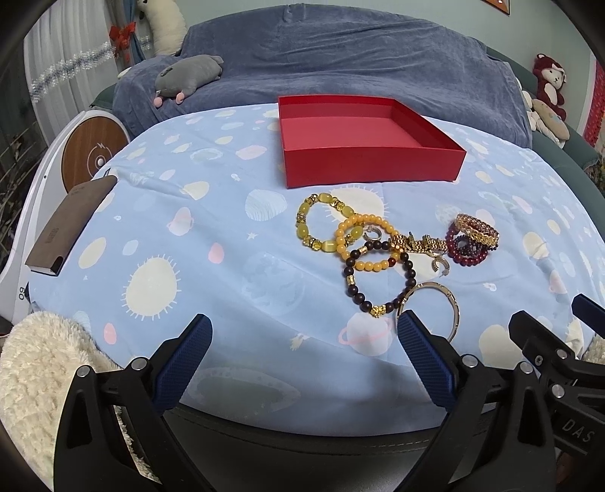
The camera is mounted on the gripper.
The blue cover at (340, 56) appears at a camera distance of 94 centimeters.
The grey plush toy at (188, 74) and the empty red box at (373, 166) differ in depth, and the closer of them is the empty red box.
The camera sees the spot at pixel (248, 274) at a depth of 19 centimeters.
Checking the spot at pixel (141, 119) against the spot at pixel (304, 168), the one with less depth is the spot at pixel (304, 168).
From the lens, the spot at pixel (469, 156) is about 33 centimeters away.
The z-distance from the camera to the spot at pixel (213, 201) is 25 centimeters.
